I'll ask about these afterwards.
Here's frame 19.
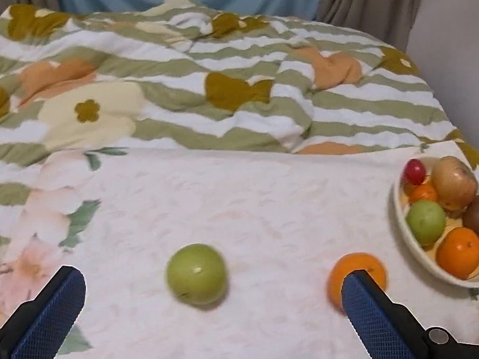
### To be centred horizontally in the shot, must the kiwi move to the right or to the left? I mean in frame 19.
Left.

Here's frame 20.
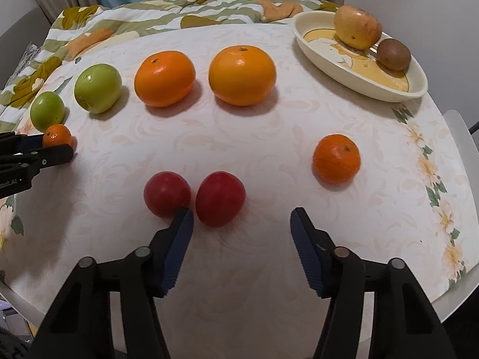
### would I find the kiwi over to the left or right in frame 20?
Right.

